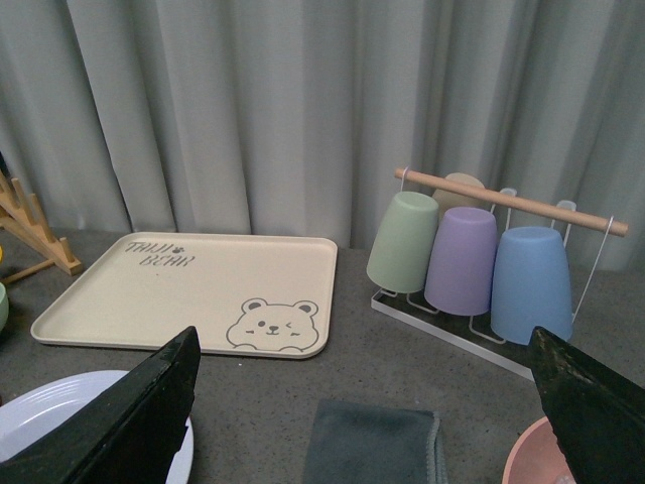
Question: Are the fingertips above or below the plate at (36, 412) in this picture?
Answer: Above

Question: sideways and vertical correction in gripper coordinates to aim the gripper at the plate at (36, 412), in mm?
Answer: Left: 289 mm; down: 267 mm

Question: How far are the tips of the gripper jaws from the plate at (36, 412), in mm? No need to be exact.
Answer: About 432 mm

